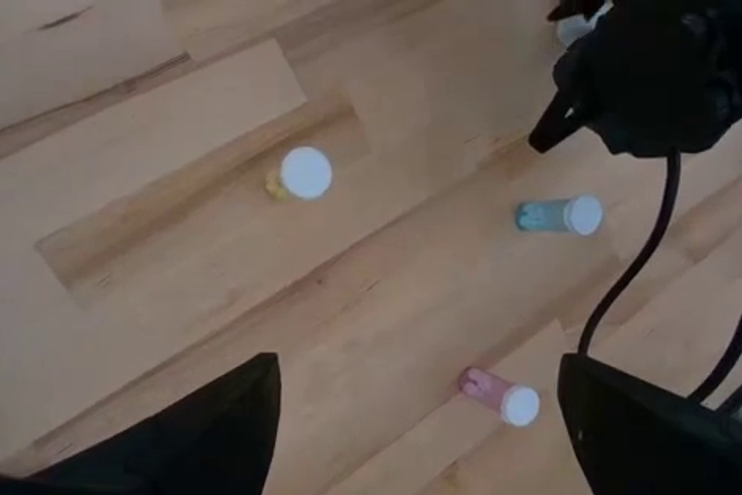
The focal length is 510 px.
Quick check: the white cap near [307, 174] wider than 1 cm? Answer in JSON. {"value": true}
